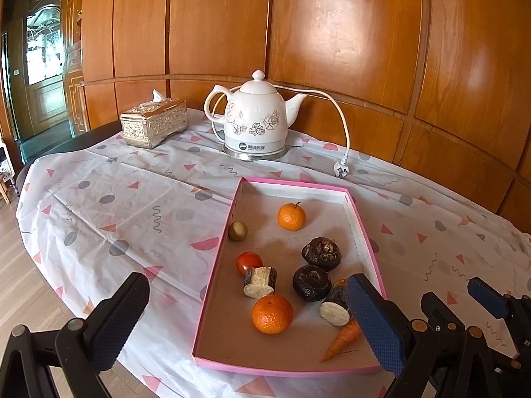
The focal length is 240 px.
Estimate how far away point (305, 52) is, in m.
0.474
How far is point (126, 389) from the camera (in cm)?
18.0
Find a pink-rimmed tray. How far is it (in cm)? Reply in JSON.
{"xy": [228, 343], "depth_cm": 19.3}
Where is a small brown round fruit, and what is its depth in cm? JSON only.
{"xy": [236, 231], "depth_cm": 29.2}
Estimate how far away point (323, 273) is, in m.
0.239
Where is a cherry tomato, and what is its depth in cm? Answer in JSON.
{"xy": [247, 260], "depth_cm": 25.1}
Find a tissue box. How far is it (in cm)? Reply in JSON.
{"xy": [147, 124], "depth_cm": 52.4}
